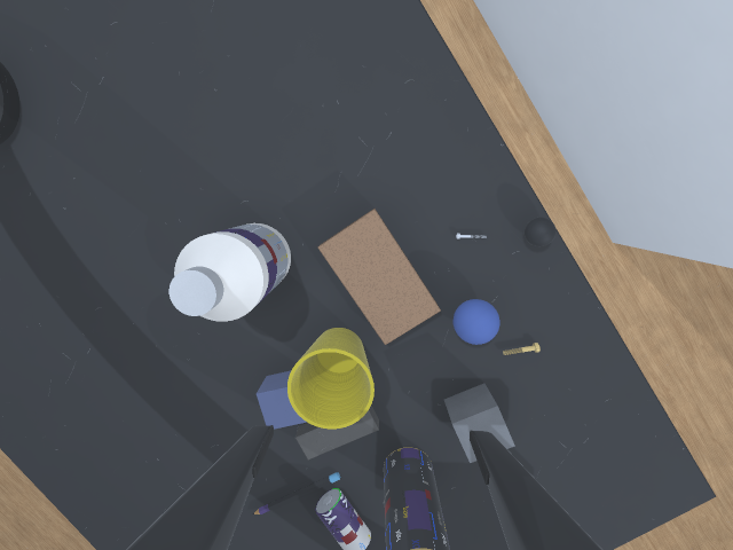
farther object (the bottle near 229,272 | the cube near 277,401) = the cube
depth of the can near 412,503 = 35.5 cm
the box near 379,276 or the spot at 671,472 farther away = the spot at 671,472
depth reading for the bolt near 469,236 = 38.7 cm
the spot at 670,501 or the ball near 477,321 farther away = the spot at 670,501
